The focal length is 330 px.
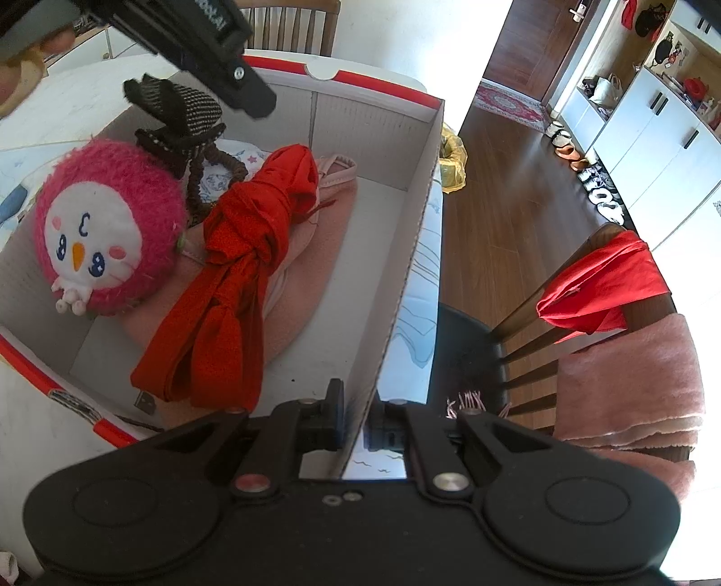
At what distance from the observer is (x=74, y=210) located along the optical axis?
0.366 ft

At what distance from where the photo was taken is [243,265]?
155mm

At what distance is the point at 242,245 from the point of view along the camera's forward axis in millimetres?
159

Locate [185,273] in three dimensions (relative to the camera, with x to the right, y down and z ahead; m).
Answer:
(-0.088, -0.019, 0.162)

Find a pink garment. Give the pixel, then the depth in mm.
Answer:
(316, 253), 249 mm

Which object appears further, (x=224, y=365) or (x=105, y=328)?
(x=105, y=328)

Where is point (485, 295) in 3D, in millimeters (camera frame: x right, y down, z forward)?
(497, -50, 1192)

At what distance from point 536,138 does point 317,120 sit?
236.4 cm

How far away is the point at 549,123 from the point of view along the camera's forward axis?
204.1 cm

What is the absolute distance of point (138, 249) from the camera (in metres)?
0.132

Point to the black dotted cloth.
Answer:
(189, 113)

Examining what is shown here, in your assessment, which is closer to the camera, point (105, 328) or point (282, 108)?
point (105, 328)

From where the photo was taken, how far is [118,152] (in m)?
0.124

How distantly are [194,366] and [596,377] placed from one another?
17.46 inches

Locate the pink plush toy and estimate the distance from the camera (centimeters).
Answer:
[108,226], 12.0 centimeters

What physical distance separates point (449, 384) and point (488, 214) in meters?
1.081

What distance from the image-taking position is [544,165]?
174.8cm

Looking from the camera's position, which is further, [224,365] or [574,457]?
[224,365]

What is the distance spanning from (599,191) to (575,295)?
6.185 ft

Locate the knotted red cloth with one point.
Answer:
[244, 271]

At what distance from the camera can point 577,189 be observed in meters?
1.703
